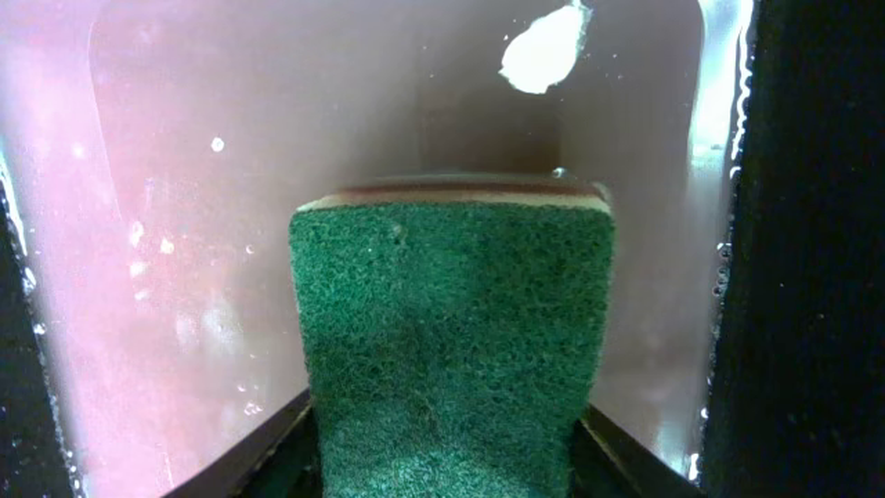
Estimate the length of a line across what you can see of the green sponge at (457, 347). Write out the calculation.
Actual span ≈ 5.1 cm
Opposite edges: (304, 347), (599, 347)
Span in pixels = 599 − 304 = 295 px
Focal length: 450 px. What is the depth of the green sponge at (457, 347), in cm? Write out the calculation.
Distance from the camera = focal length × actual span / span in pixels = 450 × 5.1 / 295 = 7.8 cm
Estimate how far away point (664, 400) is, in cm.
10.6
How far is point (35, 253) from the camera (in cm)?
11.5
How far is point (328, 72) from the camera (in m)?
0.098
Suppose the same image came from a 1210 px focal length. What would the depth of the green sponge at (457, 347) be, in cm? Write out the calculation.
Distance from the camera = focal length × actual span / span in pixels = 1210 × 5.1 / 295 = 20.9 cm
